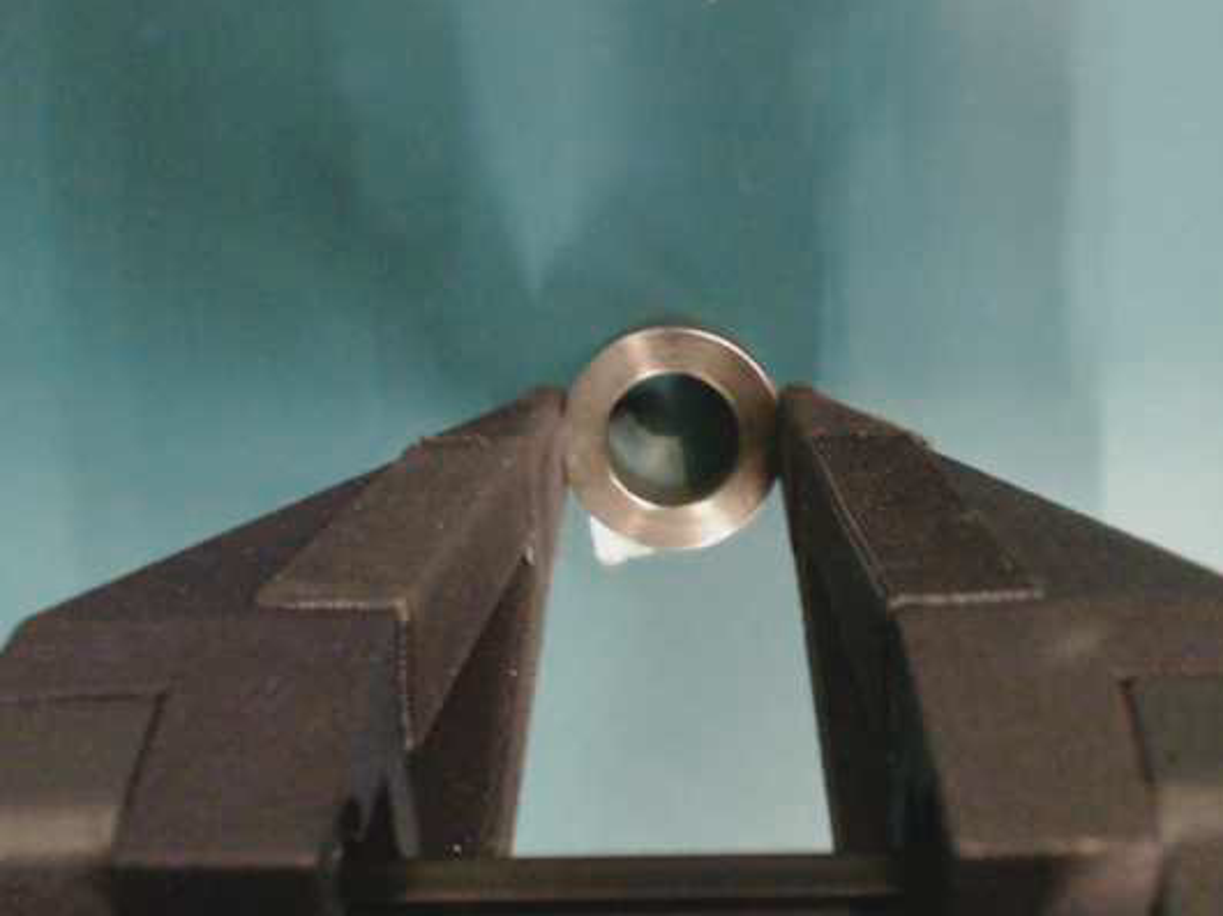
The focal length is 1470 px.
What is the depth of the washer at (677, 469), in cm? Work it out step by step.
True span ~ 2.5 cm
Edges: (652, 329), (692, 547)
Span in pixels = sqrt((692 - 652)**2 + (547 - 329)**2) = 222 px
Distance = focal length * true span / span in pixels = 1470 * 2.5 / 222 = 16.6 cm
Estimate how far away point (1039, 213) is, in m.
0.15
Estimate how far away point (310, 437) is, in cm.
15.8
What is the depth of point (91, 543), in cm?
15.9
